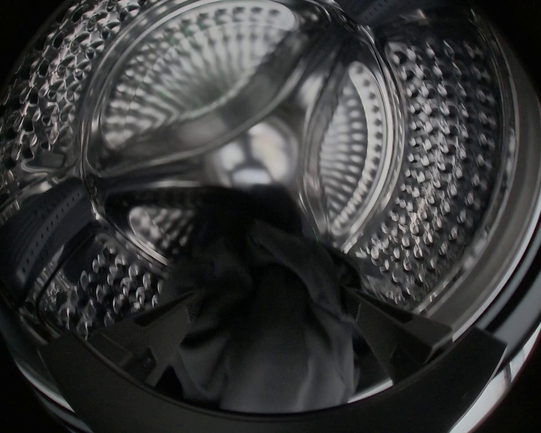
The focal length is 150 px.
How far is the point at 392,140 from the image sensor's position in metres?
0.183

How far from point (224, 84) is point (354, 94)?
6.46 inches

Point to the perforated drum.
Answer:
[451, 168]

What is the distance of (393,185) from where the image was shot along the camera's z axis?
214 millimetres

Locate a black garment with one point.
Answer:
(271, 332)

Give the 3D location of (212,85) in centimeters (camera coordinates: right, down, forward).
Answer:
(-5.5, -12.3, 10.4)

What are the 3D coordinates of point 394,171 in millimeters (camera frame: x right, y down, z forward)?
(221, -79, 206)

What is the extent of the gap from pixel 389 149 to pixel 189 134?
29.3cm

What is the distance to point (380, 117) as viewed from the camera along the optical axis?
17.0 centimetres

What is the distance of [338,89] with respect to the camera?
5.10 inches

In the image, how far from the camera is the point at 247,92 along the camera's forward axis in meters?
0.110

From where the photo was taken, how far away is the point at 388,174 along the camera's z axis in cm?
21.3

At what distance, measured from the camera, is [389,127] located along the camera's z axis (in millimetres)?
174

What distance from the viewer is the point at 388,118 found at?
0.548 ft
